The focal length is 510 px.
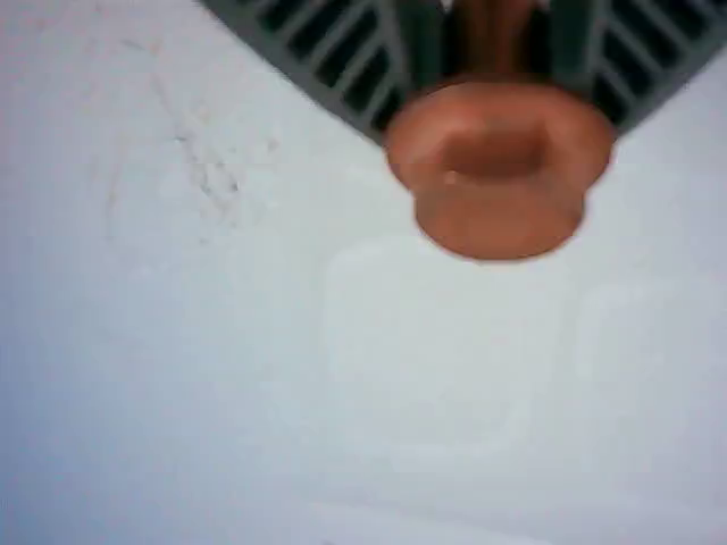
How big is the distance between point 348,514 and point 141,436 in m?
0.101

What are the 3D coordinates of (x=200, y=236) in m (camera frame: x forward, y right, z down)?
(0.248, -0.078, -0.017)

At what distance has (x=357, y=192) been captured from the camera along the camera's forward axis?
0.275 meters

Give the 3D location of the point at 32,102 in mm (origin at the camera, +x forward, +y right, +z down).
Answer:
(232, -149, -77)

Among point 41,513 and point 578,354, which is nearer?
point 41,513

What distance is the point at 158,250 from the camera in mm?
240

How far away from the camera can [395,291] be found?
277 mm

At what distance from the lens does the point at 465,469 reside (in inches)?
10.55

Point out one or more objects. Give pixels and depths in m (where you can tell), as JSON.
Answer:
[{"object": "copper-coloured flanged metal sleeve", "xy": [491, 170]}, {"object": "plain white sheet", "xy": [228, 363], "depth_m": 0.240}]

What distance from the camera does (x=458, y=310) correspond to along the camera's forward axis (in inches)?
11.25

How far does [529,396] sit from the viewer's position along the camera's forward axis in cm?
28.8

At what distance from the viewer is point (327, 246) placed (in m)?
0.269

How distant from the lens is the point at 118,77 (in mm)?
249

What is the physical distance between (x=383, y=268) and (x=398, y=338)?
0.126ft

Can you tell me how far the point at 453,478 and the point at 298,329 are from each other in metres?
0.111

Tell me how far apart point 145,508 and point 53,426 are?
0.166 ft
